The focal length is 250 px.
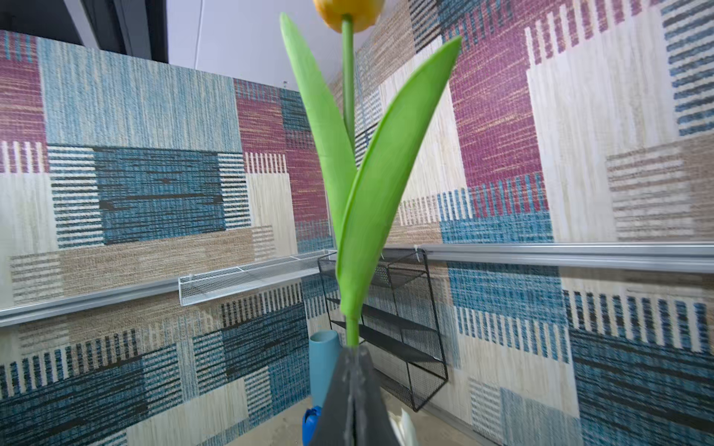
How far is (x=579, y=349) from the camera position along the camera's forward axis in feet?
1.36

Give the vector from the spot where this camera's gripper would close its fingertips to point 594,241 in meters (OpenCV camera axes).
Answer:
(0.368, -0.020, 0.288)

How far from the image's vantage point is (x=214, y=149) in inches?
28.47

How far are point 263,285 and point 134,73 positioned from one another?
0.60 m

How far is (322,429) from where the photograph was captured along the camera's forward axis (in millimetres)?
60

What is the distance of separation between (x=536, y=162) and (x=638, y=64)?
0.15m

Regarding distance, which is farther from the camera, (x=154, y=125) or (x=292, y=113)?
(x=292, y=113)

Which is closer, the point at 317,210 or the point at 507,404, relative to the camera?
the point at 507,404

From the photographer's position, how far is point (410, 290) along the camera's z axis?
2.288 ft

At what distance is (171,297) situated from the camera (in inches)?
25.31

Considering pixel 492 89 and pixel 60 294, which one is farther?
pixel 60 294

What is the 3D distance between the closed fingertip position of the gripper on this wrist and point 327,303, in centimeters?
81.8

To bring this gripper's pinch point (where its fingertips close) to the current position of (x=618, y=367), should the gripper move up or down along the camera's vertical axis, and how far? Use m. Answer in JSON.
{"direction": "down", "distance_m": 0.158}

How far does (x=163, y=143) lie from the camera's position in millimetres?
653

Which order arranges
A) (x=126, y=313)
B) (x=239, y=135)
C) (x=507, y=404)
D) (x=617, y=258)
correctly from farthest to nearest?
(x=239, y=135) → (x=126, y=313) → (x=507, y=404) → (x=617, y=258)

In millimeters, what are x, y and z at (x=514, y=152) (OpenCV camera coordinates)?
(287, -112, 446)

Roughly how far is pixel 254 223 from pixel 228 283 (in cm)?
18.1

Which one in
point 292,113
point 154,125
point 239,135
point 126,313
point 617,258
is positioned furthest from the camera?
point 292,113

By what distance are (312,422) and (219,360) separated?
622 mm

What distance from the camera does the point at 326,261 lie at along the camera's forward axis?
768 millimetres

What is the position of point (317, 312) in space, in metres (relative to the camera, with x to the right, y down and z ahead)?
(-0.124, 0.299, 0.874)

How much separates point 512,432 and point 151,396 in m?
0.82

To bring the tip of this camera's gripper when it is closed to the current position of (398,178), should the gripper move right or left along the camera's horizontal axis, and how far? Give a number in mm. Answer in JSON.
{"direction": "right", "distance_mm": 17}

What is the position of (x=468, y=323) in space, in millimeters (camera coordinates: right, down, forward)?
(262, 220, 570)

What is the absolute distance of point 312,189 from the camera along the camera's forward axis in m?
0.90

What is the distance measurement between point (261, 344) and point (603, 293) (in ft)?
2.61

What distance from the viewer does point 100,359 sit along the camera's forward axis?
0.56 m
